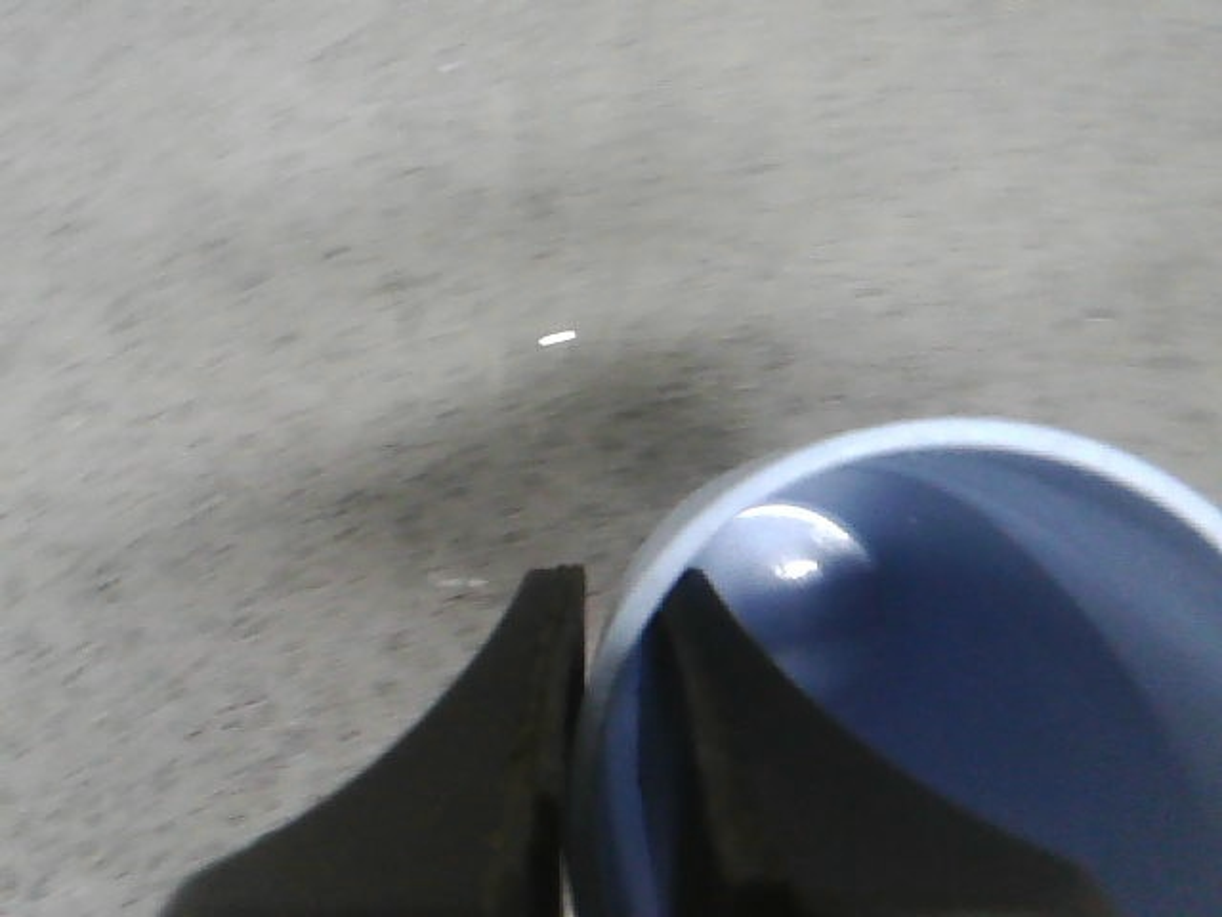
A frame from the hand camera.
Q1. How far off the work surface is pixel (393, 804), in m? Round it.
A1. 0.16 meters

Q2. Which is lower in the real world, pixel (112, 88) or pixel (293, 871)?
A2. pixel (112, 88)

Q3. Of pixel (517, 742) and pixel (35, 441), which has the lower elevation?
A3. pixel (35, 441)

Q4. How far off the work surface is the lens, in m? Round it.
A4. 0.24 meters

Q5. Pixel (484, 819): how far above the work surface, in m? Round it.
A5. 0.17 meters

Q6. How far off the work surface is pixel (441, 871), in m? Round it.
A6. 0.17 meters

